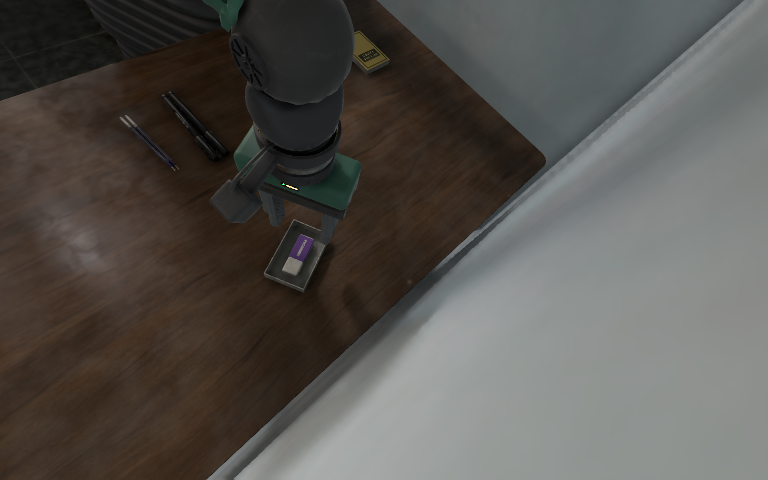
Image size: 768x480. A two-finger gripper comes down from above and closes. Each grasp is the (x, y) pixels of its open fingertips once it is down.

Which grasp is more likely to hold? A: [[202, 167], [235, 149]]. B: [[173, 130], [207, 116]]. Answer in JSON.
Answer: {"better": "B", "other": "off_balance"}

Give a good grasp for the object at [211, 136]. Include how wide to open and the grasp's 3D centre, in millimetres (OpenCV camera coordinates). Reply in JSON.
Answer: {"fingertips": [[180, 134], [207, 121]], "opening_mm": 47, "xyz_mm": [-306, -181, 526]}

